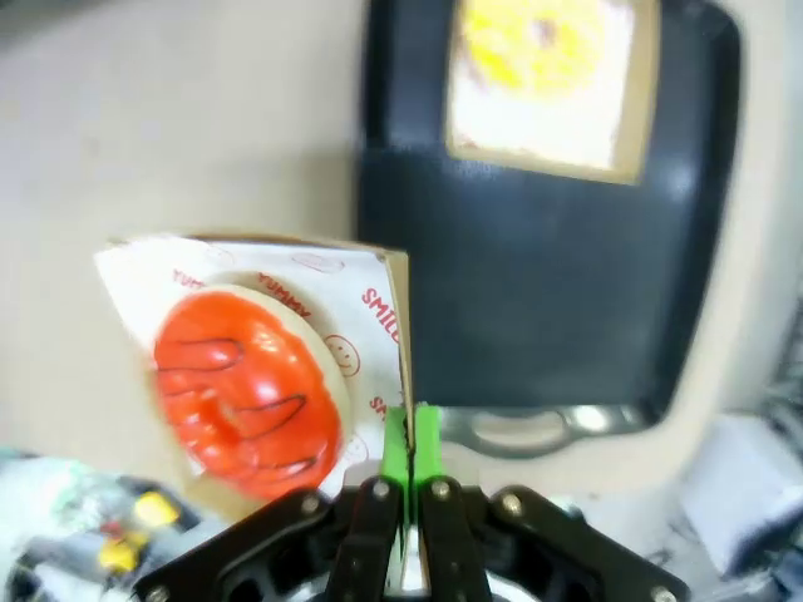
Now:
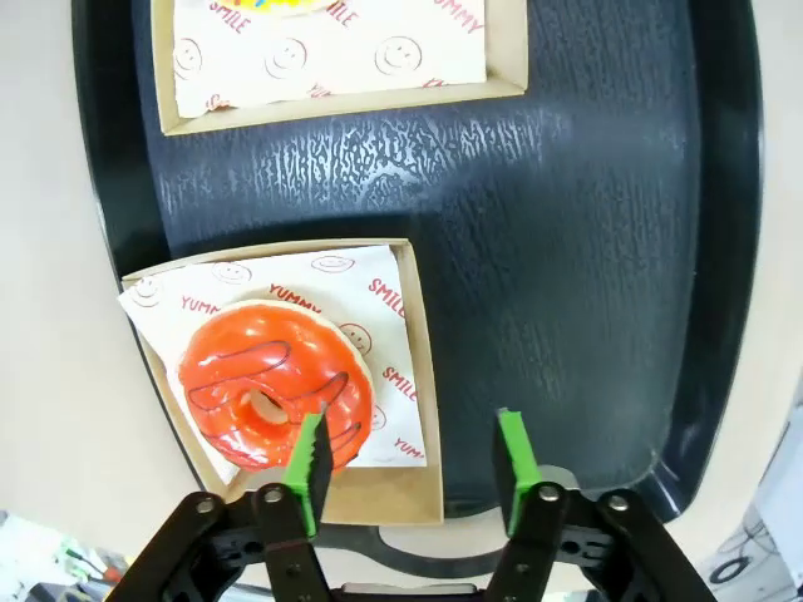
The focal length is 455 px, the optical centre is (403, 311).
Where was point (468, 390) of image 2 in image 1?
[553, 324]
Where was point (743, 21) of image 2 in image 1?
[734, 137]
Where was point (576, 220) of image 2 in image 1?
[628, 230]
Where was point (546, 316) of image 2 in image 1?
[604, 282]
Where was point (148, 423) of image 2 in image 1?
hidden
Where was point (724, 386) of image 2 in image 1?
[696, 334]
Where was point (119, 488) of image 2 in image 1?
hidden
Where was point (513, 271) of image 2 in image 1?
[592, 254]
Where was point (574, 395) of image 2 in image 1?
[609, 334]
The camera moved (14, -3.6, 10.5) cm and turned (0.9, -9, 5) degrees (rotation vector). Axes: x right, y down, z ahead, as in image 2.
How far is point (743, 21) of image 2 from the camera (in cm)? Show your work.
In image 1: (734, 137)
Lens distortion: too large to triangulate
Depth ≈ 11.5 cm
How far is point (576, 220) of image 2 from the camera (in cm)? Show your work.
In image 1: (628, 230)
Lens distortion: too large to triangulate
Depth ≈ 18.0 cm
